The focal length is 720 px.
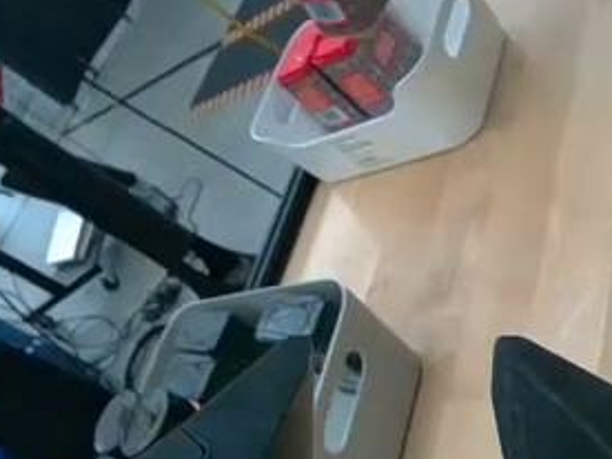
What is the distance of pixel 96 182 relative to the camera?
2.116 metres

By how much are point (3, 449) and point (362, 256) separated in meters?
2.155

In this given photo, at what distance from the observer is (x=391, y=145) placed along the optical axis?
0.558m

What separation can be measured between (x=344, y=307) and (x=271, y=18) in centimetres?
324.6

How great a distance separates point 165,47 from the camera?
4.629 metres

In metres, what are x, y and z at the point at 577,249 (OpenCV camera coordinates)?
(0.157, 0.012, 0.410)

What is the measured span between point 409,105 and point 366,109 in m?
0.116

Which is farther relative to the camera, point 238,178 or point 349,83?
point 238,178

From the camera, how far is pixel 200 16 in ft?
14.629

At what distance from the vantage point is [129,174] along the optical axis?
3.691 metres

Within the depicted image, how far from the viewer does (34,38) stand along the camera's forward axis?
4980 mm

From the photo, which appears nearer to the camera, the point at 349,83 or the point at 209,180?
the point at 349,83

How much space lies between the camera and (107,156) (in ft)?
14.136

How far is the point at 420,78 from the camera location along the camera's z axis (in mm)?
496

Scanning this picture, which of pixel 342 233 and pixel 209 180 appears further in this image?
pixel 209 180

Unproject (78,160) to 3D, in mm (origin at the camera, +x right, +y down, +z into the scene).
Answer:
(-658, -198, 2111)

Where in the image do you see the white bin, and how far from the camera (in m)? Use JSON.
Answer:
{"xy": [446, 43], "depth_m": 0.515}

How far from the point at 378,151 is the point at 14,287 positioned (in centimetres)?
323.1
